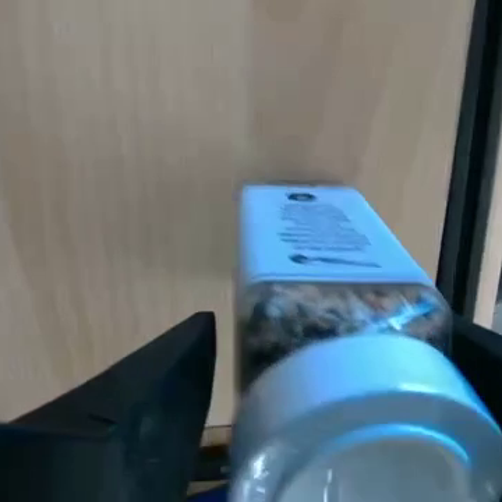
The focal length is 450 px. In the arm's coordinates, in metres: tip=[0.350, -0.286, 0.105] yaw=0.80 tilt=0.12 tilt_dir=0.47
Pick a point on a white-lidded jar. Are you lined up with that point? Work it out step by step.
White-lidded jar: pixel (364, 426)
Where the gripper would land: (327, 330)
Offset right in the picture ≈ -0.004 m
Offset up in the picture ≈ 0.013 m (measured in the arm's xy plane; from this camera angle, the point appears below the landing spot)
Picture right, in the arm's axes = (cos(yaw), sin(yaw)) = (cos(0.80), sin(0.80)) = (0.697, 0.717)
Picture up, in the arm's axes = (-sin(yaw), cos(yaw)) = (-0.717, 0.697)
Move = offset right × picture right + offset up × picture up = -0.004 × (0.697, 0.717) + 0.013 × (-0.717, 0.697) = (-0.012, 0.006) m
Goal = tip + move = (0.350, -0.286) + (-0.012, 0.006) = (0.338, -0.280) m
Distance to move = √((-0.012)² + 0.006²) = 0.013 m
Lined up (within 0.02 m)? 0.013 < 0.02, so yes
